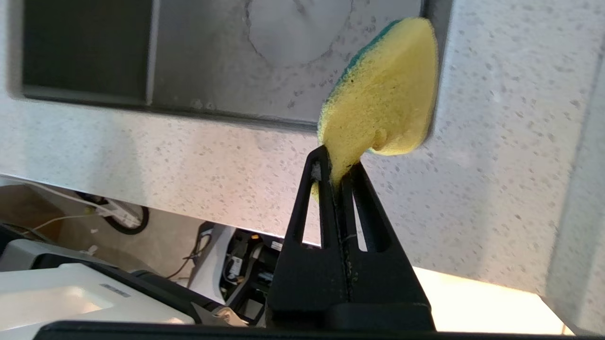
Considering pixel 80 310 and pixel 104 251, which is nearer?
pixel 80 310

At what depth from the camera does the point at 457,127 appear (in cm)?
24.8

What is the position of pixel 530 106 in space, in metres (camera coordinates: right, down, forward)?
(0.168, -0.047, 0.223)

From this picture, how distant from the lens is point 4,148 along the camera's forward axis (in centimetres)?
38.9

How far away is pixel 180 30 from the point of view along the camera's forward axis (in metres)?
0.558

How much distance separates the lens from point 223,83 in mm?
542

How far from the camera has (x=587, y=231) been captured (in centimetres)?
19.7

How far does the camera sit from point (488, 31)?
8.95 inches

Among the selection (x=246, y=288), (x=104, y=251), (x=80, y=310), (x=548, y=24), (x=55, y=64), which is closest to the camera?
(x=548, y=24)

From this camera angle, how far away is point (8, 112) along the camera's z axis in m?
0.384

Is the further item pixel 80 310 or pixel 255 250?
pixel 255 250

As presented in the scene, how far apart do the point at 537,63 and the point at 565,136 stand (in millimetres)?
56

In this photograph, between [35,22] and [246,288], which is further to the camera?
[246,288]

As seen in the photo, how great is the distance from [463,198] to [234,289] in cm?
98.1

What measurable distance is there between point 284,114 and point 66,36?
33.6 centimetres

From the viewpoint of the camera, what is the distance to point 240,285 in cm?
98.7

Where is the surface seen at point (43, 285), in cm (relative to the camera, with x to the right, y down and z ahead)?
(-27.6, 12.3, 31.7)

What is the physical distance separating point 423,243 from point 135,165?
1.035 ft

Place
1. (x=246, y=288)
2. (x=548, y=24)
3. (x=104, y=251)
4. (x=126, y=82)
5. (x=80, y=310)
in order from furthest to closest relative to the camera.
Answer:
1. (x=104, y=251)
2. (x=246, y=288)
3. (x=126, y=82)
4. (x=80, y=310)
5. (x=548, y=24)

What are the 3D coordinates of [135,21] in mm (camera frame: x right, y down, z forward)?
(-295, -259, 527)

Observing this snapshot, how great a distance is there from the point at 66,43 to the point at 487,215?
22.52 inches

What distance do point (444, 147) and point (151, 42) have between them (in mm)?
554

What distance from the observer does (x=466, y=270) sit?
0.813 ft
